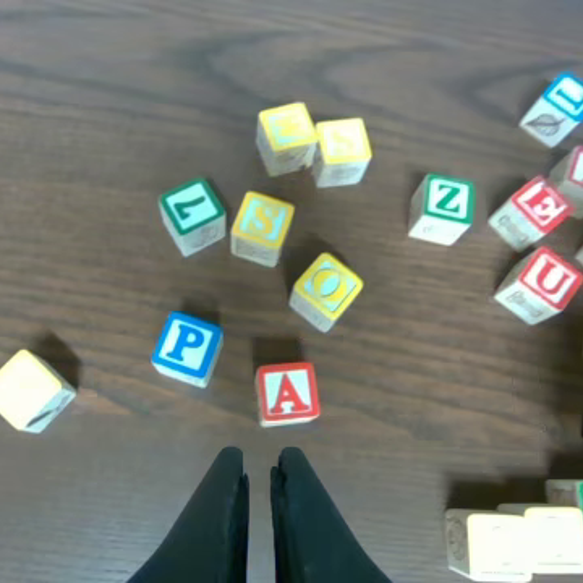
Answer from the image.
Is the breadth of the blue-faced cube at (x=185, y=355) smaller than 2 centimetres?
no
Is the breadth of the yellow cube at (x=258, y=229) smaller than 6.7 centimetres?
yes
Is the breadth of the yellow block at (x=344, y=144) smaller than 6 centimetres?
yes
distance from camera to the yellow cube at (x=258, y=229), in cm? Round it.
30 centimetres
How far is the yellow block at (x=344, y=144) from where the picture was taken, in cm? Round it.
32 centimetres
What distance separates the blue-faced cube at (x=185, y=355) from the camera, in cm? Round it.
28 centimetres
